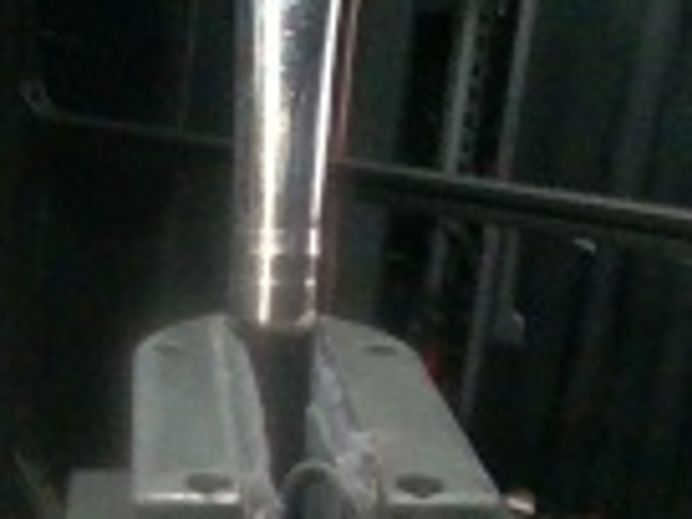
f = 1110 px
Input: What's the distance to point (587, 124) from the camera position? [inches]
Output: 84.2 inches.
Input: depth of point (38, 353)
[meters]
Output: 1.605 meters.
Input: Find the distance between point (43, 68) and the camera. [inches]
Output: 58.9 inches.
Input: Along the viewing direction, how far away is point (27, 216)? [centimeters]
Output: 151.4 centimeters.
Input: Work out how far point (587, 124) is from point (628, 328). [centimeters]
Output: 38.3 centimeters.
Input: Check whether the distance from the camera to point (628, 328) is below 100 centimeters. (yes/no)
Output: No.
